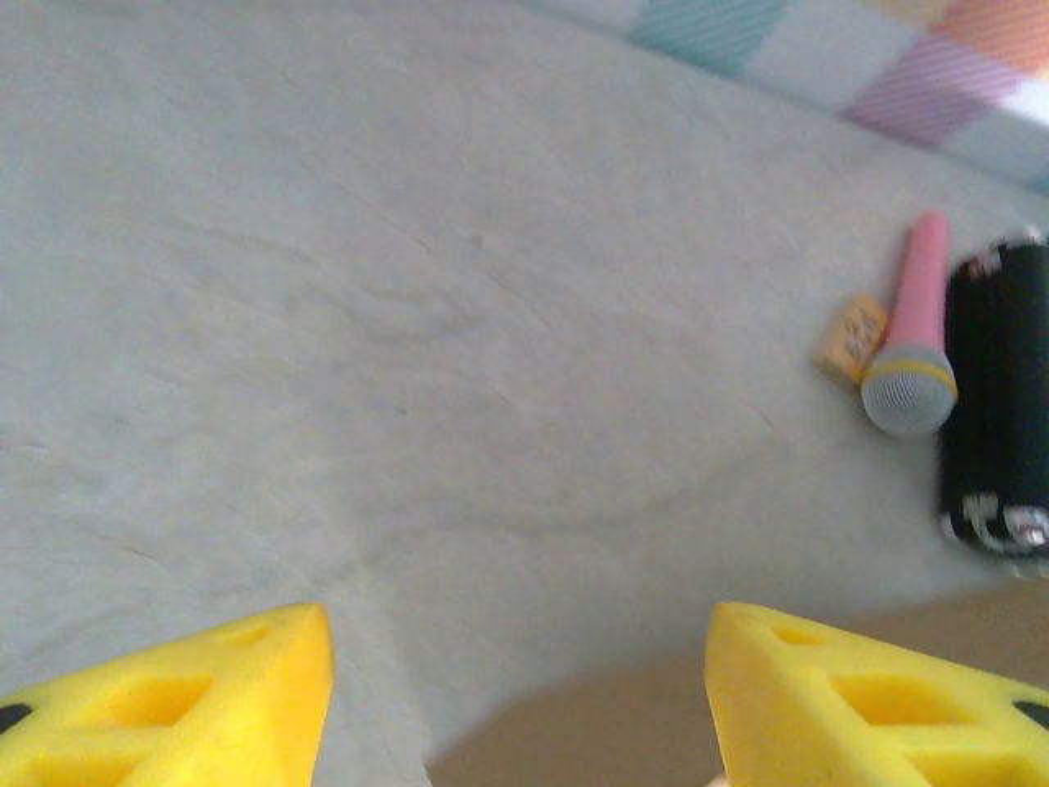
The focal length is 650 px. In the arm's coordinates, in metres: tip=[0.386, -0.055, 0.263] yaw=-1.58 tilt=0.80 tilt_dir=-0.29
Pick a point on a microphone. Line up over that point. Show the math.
Microphone: at (908, 392)
Where the gripper would land: (381, 614)
Offset right in the picture ≈ 0.300 m
Offset up in the picture ≈ 0.121 m
Picture right, in the arm's axes = (cos(yaw), sin(yaw)) = (cos(-1.58), sin(-1.58)) = (-0.009, -1.000)
Picture up, in the arm's axes = (-sin(yaw), cos(yaw)) = (1.000, -0.009)
Move = offset right · picture right + offset up · picture up = 0.300 · (-0.009, -1.000) + 0.121 · (1.000, -0.009) = (0.118, -0.301) m
New position = tip + move = (0.386, -0.055) + (0.118, -0.301) = (0.504, -0.356) m
Distance to move = √(0.118² + (-0.301)²) = 0.323 m
Lined up to begin with (within 0.02 m)? 0.323 ≥ 0.02, so no
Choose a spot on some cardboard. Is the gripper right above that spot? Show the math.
Cardboard: at (628, 728)
Where the gripper would land: (381, 614)
Offset right in the picture ≈ 0.129 m
Offset up in the picture ≈ -0.059 m
Picture right, in the arm's axes = (cos(yaw), sin(yaw)) = (cos(-1.58), sin(-1.58)) = (-0.009, -1.000)
Picture up, in the arm's axes = (-sin(yaw), cos(yaw)) = (1.000, -0.009)
Move = offset right · picture right + offset up · picture up = 0.129 · (-0.009, -1.000) + (-0.059) · (1.000, -0.009) = (-0.060, -0.128) m
New position = tip + move = (0.386, -0.055) + (-0.060, -0.128) = (0.326, -0.183) m
Distance to move = √((-0.060)² + (-0.128)²) = 0.141 m
Lined up (within 0.02 m)? 0.141 ≥ 0.02, so no
